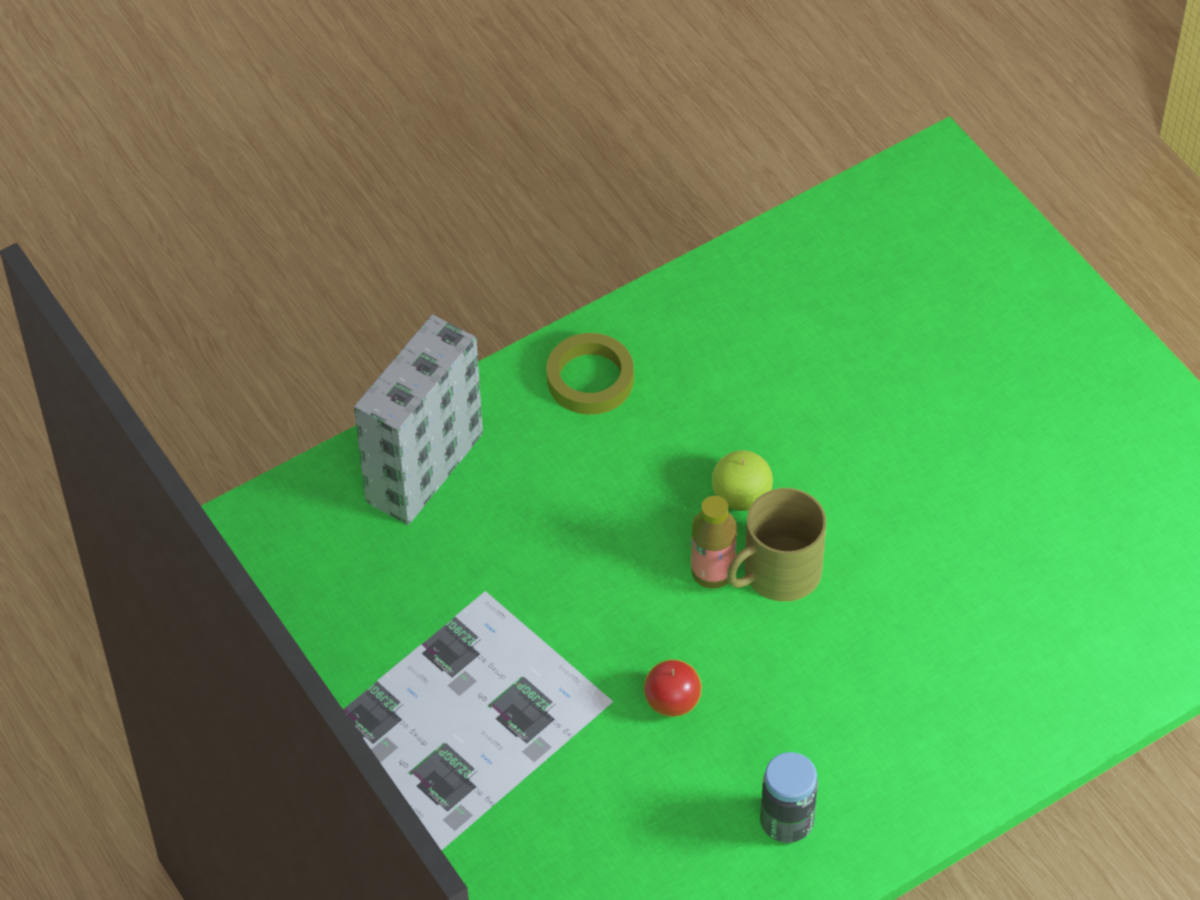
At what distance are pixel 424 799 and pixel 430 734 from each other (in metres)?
0.083

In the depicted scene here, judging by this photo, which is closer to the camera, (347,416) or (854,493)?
(854,493)

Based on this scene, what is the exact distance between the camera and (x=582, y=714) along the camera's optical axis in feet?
11.931

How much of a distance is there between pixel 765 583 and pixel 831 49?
1.726 meters

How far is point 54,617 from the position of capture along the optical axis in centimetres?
460.6

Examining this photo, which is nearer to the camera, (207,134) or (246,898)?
(246,898)

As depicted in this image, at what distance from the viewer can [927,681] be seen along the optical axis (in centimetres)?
365.8

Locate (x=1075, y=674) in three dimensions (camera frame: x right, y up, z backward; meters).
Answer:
(0.542, -0.256, -3.661)

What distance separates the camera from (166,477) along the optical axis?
3.124 meters

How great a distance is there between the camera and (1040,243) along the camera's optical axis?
402.1cm

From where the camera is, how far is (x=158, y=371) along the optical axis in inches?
191.19

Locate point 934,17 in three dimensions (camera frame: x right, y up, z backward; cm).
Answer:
(54.7, 70.8, -525.4)

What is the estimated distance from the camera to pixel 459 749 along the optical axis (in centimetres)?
361.2

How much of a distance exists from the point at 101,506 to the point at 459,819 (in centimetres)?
52.6

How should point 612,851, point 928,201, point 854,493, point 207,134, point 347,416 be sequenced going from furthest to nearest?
point 207,134
point 347,416
point 928,201
point 854,493
point 612,851

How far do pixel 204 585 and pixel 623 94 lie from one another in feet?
7.083

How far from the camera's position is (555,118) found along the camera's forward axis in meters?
5.137
